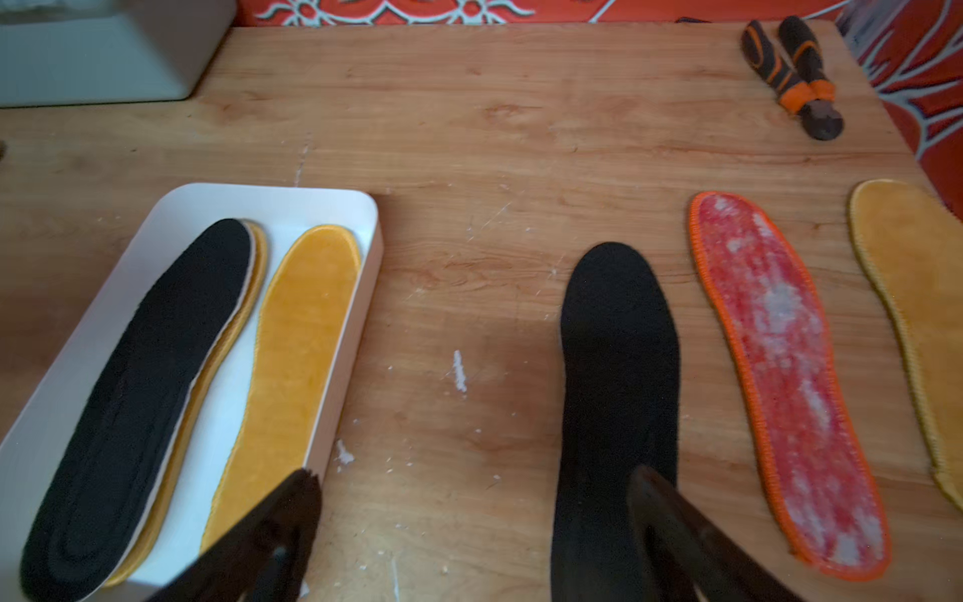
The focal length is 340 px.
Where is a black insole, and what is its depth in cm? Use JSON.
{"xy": [620, 341], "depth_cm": 23.4}
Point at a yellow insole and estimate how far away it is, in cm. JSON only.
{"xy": [302, 316], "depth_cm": 25.2}
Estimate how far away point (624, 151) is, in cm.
32.0
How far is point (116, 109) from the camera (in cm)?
39.8
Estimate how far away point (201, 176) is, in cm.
34.3
